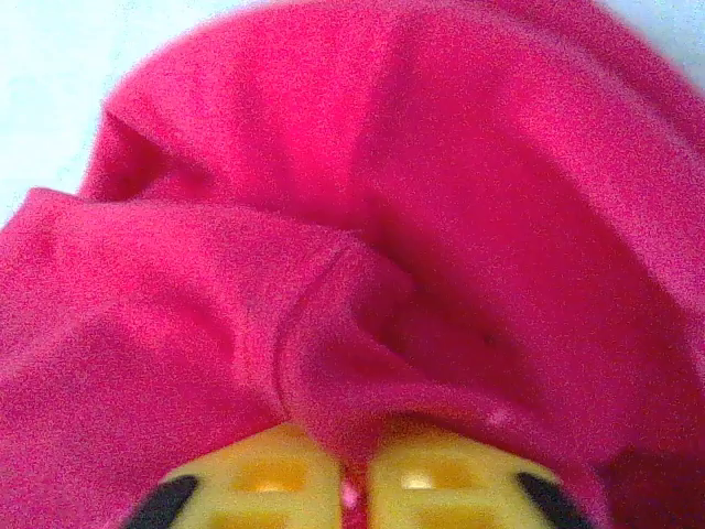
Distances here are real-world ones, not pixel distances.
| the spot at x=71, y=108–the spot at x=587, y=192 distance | 26.1 centimetres |
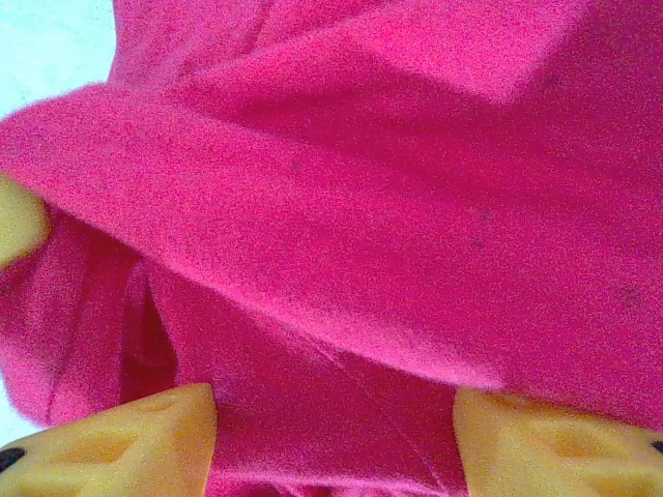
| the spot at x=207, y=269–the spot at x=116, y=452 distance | 3.6 centimetres |
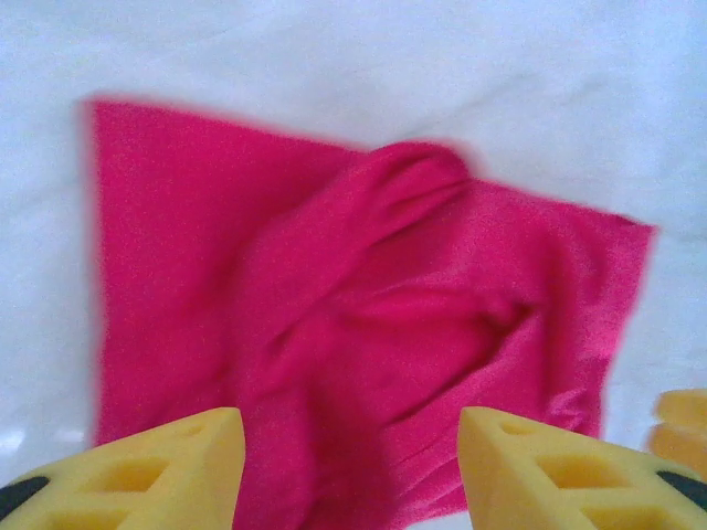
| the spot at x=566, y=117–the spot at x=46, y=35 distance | 27.7 centimetres |
